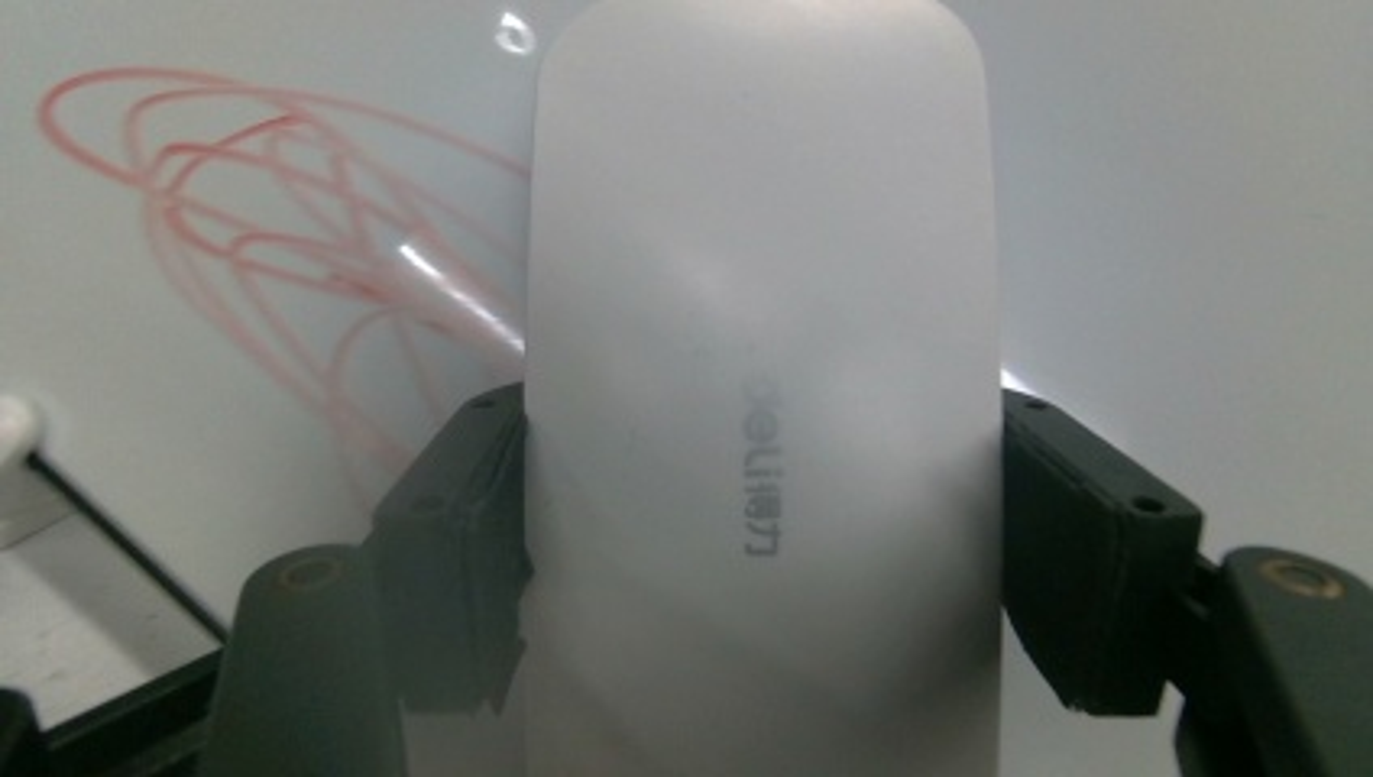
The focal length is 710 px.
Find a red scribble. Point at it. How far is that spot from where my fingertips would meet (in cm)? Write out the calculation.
Where the fingertips would meet: pixel (741, 429), depth ≈ 11.2 cm
Red scribble: pixel (283, 199), depth ≈ 12.4 cm
Forward = object depth - fingertip depth = 12.4 - 11.2 = 1.2 cm
Right of the fingertips ≈ -8.0 cm
Down from the fingertips ≈ -4.0 cm
Distance = sqrt(forward^2 + right^2 + down^2) = sqrt(1.2^2 + (-8.0)^2 + (-4.0)^2) = 9.0 cm
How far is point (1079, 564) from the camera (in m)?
0.071
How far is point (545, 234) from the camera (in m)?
0.088
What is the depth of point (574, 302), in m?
0.086
